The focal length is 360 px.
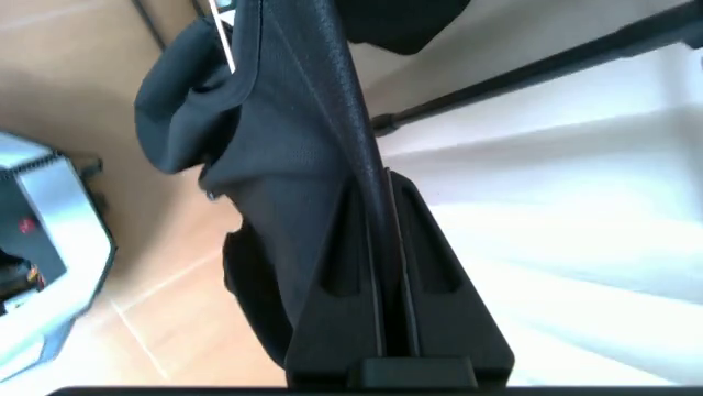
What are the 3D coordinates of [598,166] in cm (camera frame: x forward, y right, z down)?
(48.4, 34.4, -4.7)

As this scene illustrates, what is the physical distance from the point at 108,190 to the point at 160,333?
47.5 cm

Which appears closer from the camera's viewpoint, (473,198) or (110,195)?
(473,198)

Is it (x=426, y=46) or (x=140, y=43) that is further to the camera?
(x=140, y=43)

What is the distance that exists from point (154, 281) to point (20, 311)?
0.364 m

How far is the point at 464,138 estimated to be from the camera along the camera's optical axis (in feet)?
2.304

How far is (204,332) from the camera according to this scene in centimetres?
118.8

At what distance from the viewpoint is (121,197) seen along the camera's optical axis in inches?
41.85

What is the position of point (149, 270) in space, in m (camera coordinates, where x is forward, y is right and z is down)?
(1.107, -0.623, 0.218)

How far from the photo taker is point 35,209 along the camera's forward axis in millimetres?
785

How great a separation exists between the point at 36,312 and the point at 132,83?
0.670 m

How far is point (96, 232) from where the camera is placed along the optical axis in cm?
83.4

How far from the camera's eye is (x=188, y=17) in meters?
1.132

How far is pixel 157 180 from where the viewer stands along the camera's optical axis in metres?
1.109

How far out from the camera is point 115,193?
105.6 cm

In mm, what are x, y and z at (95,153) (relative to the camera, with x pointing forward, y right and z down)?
(1027, -742, -137)

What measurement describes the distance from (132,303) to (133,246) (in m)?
0.173

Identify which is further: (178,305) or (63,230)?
(178,305)

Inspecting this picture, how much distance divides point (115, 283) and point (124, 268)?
4.7 cm

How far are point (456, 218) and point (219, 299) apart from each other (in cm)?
84.7

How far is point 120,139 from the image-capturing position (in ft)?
3.467
